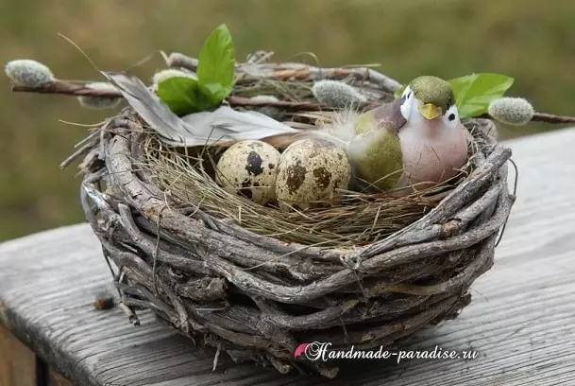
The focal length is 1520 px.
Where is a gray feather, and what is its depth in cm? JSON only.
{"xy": [195, 121], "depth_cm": 65.6}
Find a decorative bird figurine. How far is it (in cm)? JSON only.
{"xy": [405, 138], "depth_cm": 61.0}
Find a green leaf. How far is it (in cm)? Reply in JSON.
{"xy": [217, 64], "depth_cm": 66.2}
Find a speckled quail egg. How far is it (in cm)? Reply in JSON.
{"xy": [312, 174], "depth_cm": 60.6}
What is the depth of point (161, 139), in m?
0.65
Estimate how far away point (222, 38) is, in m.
0.66
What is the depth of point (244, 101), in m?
0.68
